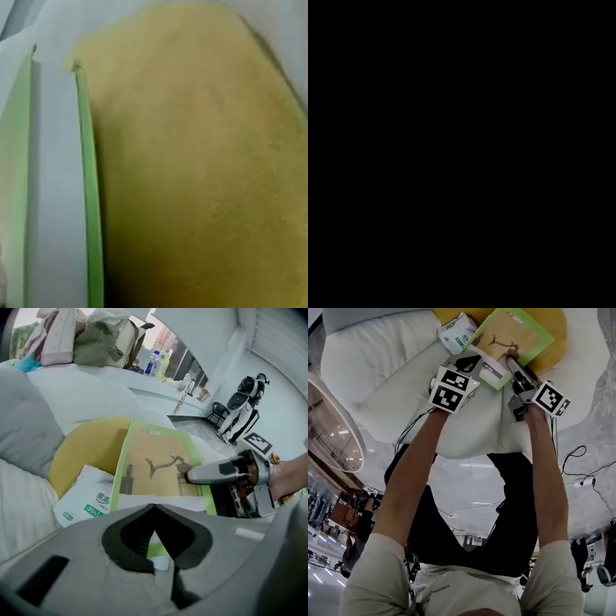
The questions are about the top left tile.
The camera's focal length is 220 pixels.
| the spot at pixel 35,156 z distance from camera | 3.3 inches |
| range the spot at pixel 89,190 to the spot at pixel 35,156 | 1.1 inches |
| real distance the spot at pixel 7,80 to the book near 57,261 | 12.6 inches |
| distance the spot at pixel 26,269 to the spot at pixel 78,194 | 1.4 inches |
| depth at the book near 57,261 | 2.7 inches |
